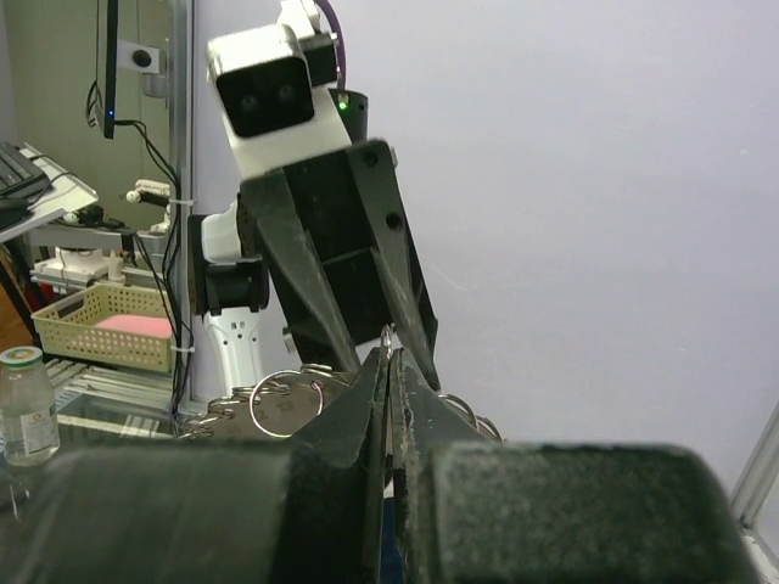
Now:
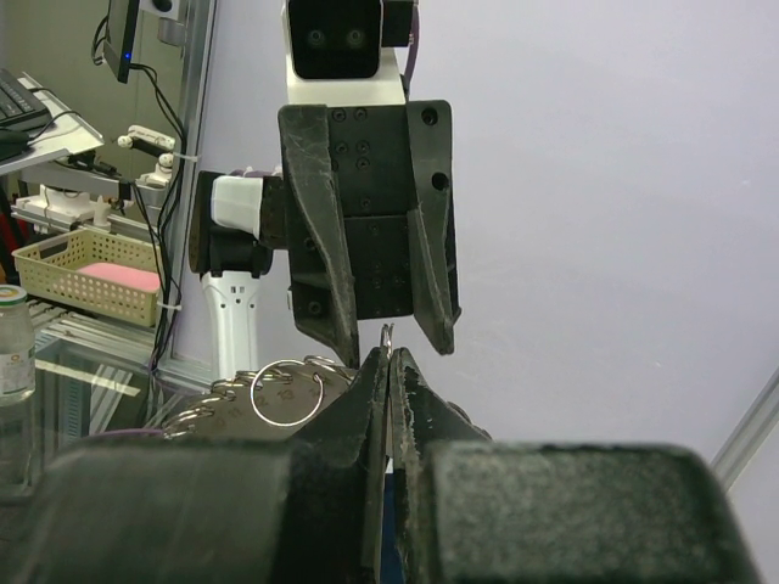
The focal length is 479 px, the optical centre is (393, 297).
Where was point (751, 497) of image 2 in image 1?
out of view
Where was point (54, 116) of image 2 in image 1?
[51, 179]
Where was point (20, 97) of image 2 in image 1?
[19, 167]
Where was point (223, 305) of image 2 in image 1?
[225, 342]
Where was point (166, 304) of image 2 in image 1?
[179, 348]
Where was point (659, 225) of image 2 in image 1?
[660, 207]
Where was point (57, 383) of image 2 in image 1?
[82, 438]
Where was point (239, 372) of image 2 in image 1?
moved
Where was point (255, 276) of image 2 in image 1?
[253, 310]
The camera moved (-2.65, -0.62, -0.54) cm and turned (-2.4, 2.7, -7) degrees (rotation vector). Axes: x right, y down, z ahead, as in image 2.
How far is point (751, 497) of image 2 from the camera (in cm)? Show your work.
In image 1: out of view, so can't triangulate
Estimated depth ≈ 78.5 cm
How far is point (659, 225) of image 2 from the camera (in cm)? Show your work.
In image 1: (660, 207)
Lens distortion: small
Without the rotation = (660, 207) rotated by (2.4, -2.7, 7) degrees = (643, 220)
Shift in x = 643 − 659 = -16 px
Pixels from centre = 643 − 393 = 250 px
Depth = (focal length × move right − pixels from centre × move ahead) ÷ shift = (479 × (-2.65) − 250 × (-0.54)) ÷ (-16) = (-1269.35 − (-135)) ÷ (-16) = -1134.35 ÷ (-16) = 70.9 cm
